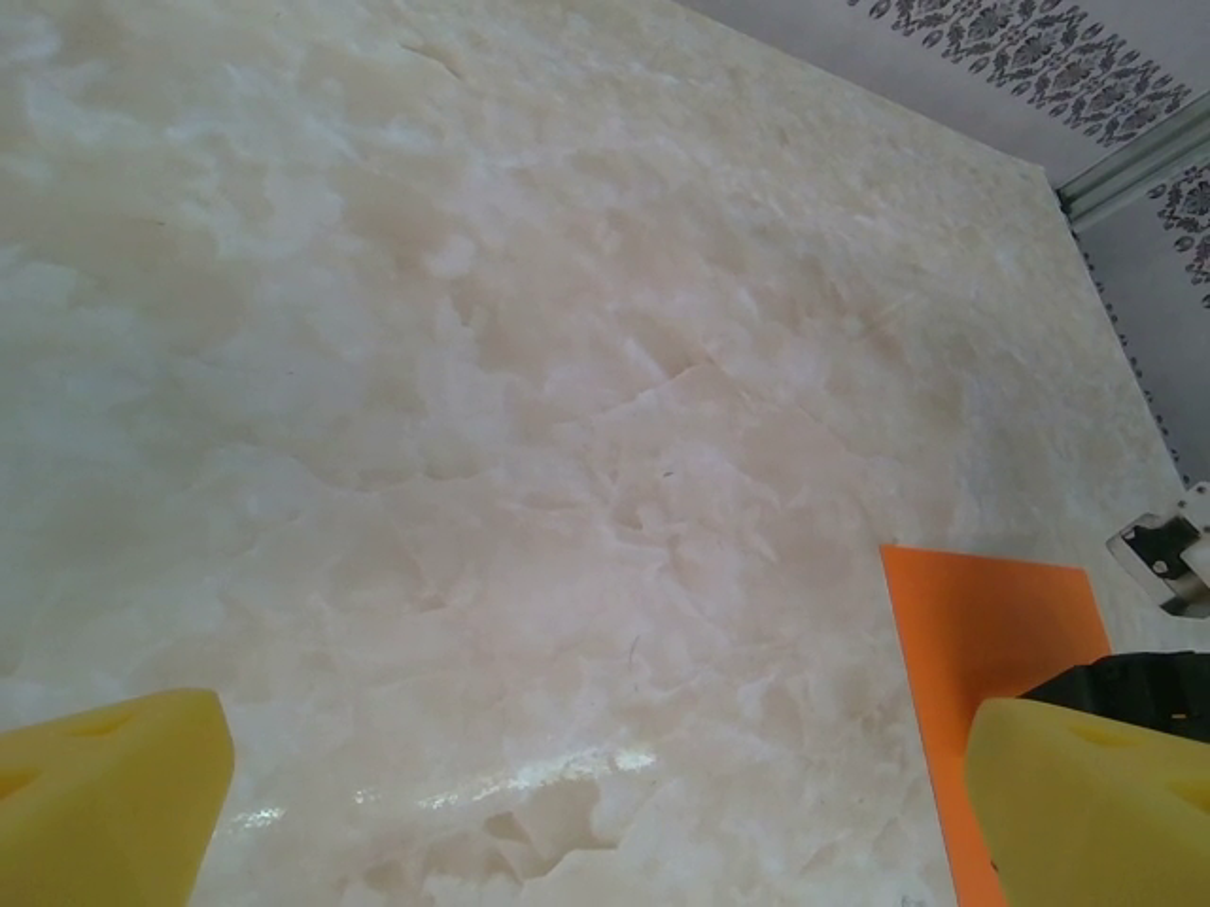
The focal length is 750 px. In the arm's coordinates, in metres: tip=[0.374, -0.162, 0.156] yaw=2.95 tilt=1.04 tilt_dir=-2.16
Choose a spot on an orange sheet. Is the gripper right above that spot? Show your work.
Orange sheet: at (989, 624)
Going straight down, the gripper lands at: (308, 781)
Error right in the image ≈ 0.325 m
Error up in the image ≈ 0.085 m
Image right, in the arm's axes = (cos(yaw), sin(yaw)) = (cos(2.95), sin(2.95)) = (-0.982, 0.190)
Image up, in the arm's axes = (-sin(yaw), cos(yaw)) = (-0.190, -0.982)
Move = error right × image right + error up × image up = 0.325 × (-0.982, 0.190) + 0.085 × (-0.190, -0.982) = (-0.335, -0.022) m
New position = tip + move = (0.374, -0.162) + (-0.335, -0.022) = (0.039, -0.184) m
Length of the move = √((-0.335)² + (-0.022)²) = 0.336 m
Lined up (within 0.02 m)? 0.336 ≥ 0.02, so no
